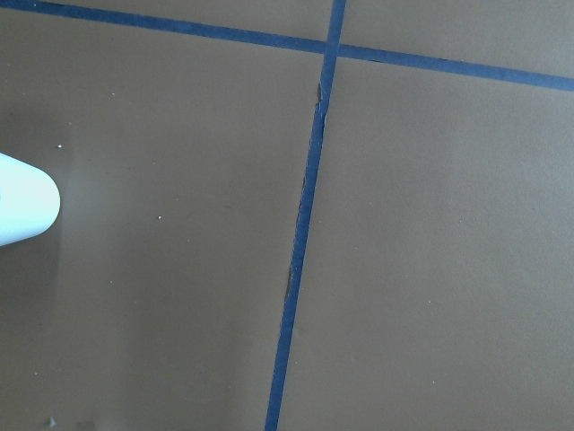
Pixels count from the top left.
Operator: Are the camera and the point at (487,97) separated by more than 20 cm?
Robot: Yes.
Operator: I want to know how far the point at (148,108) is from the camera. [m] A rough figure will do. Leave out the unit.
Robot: 0.34
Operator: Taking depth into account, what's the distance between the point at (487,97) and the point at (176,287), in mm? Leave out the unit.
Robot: 294
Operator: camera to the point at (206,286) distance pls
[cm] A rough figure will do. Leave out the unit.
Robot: 34
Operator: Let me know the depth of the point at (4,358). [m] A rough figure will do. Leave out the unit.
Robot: 0.34
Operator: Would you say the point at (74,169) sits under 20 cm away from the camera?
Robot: No.
